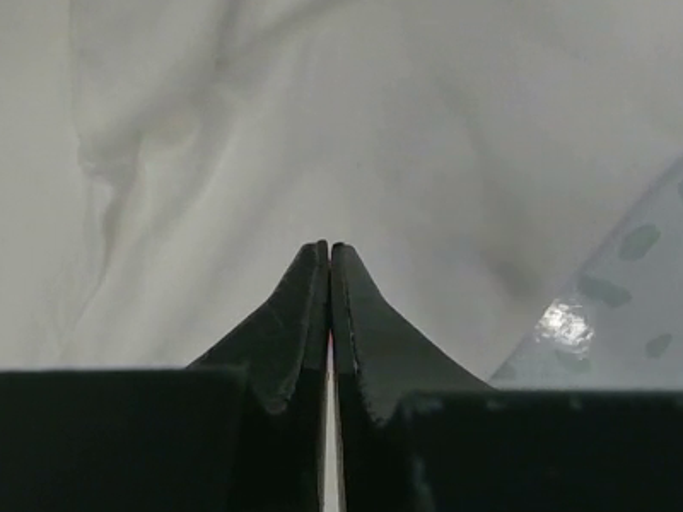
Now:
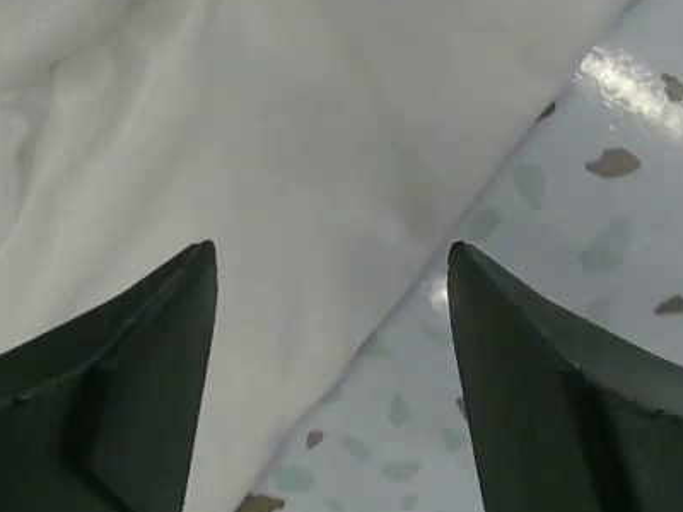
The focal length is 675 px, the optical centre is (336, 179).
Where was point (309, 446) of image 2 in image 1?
hidden
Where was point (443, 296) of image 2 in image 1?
[582, 318]
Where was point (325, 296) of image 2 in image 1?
[448, 308]
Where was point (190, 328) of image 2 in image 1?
on the gripper
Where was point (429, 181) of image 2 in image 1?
[579, 190]
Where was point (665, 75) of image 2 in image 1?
out of view
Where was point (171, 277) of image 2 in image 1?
on the gripper
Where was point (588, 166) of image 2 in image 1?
out of view
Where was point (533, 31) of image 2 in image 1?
out of view
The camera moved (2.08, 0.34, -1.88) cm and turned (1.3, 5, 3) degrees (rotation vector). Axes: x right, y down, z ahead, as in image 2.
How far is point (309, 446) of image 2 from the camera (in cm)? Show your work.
Match in image 1: hidden, so can't triangulate
Depth by eye: about 23.1 cm
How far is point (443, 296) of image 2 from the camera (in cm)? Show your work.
Match in image 1: (582, 318)
Lens distortion: small
With the camera's turn undone = (582, 318) rotated by (-1.3, -5, -3) degrees = (525, 319)
Shift in x = 525 - 443 = 82 px
Pixels from centre = 525 - 336 = 189 px
Depth = (focal length * move right - pixels from centre * move ahead) / shift = (675 * 2.08 - 189 * (-1.88)) / 82 = (1404 - (-355.32)) / 82 = 1759.32 / 82 = 21.5 cm
